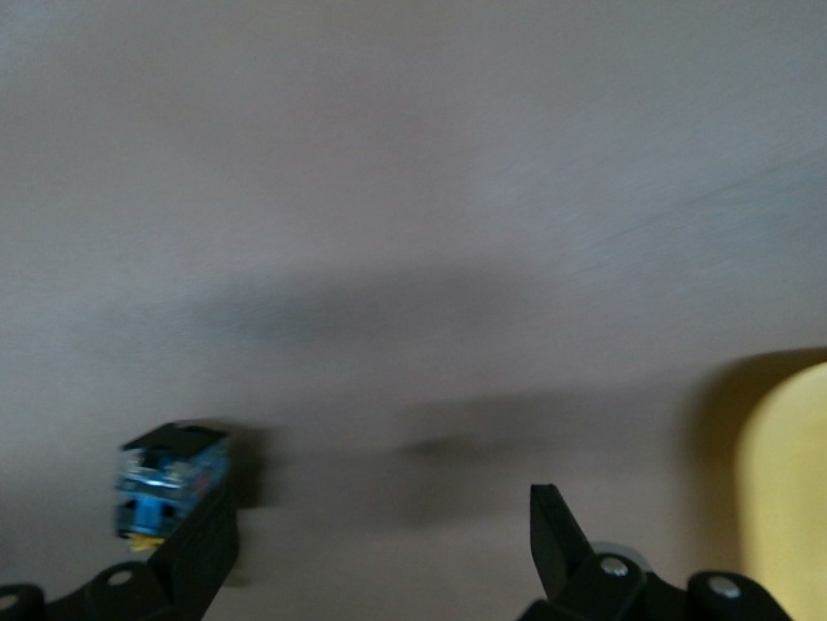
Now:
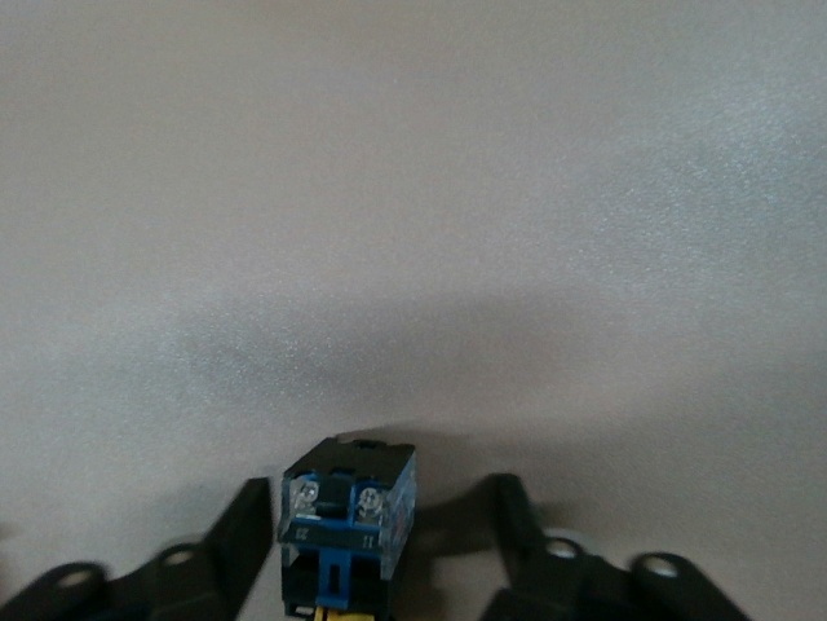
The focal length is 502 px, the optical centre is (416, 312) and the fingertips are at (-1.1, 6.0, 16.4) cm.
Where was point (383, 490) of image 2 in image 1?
[183, 462]
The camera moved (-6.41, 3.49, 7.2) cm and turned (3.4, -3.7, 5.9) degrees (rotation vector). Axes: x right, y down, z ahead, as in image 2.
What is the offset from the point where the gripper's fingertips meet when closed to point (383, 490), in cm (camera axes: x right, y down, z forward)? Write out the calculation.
Match in image 1: (183, 462)
Lens distortion: small
Corrected for the turn = (183, 462) rotated by (-3.4, 3.7, -5.9) degrees = (235, 512)
Parallax in x = 235 - 383 = -148 px
Pixels from centre = 235 - 416 = -181 px
Depth = (focal length × move right - pixels from centre × move ahead) / parallax = (502 × (-6.41) - (-181) × 7.2) / (-148) = (-3217.82 - (-1303.2)) / (-148) = -1914.62 / (-148) = 12.9 cm
Right of the camera = (x - centre x) × depth / focal length = (383 - 416) × 12.9 / 502 = -0.8 cm
Down from the camera = (y - centre y) × depth / focal length = (490 - 312) × 12.9 / 502 = 4.6 cm
Offset = (right, down, depth) - fingertips = (-0.8, 4.6, 12.9) - (-1.1, 6.0, 16.4) = (0.3, -1.4, -3.5) cm
Between the fingers? maybe
